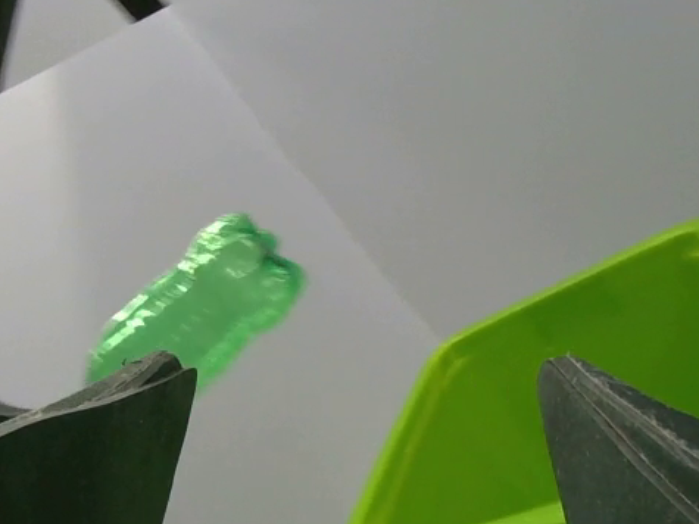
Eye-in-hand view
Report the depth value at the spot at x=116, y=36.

approx. 99.3 centimeters

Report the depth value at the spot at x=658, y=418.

approx. 9.6 centimeters

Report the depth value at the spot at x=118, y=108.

approx. 96.4 centimeters

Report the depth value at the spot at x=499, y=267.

approx. 97.3 centimeters

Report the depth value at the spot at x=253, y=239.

approx. 34.1 centimeters

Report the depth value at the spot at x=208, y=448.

approx. 89.7 centimeters

